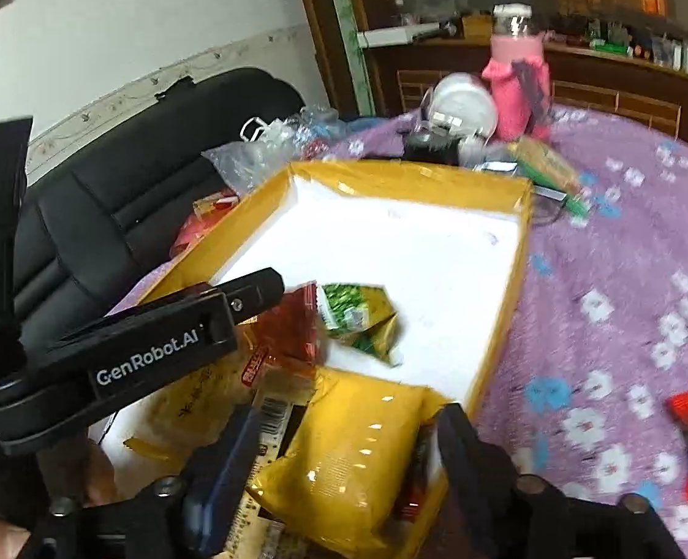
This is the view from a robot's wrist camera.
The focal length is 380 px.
**Question:** Compute the depth of the point at x=597, y=440 in camera coordinates. In inches, please.
**Answer:** 5.7 in from the camera.

**Question:** Which is the closer of the two, the point at x=184, y=428 or the point at x=569, y=507?
**Answer:** The point at x=569, y=507 is in front.

**Question:** Any idea how far the point at x=204, y=488 is from the point at x=597, y=440? In inches, please.
**Answer:** Roughly 7.1 in in a straight line.

**Question:** What's the range from the camera to the point at x=257, y=426? In inches, please.
**Answer:** Approximately 4.0 in.

**Question:** camera to the point at x=204, y=488 longer than camera to the point at x=579, y=138? Answer yes or no.
**Answer:** No

**Question:** depth of the point at x=563, y=112
In inches, please.
**Answer:** 19.4 in or so.

**Question:** What's the straight distance from the point at x=569, y=507 over to the point at x=257, y=426? In inches, please.
**Answer:** Roughly 3.4 in.

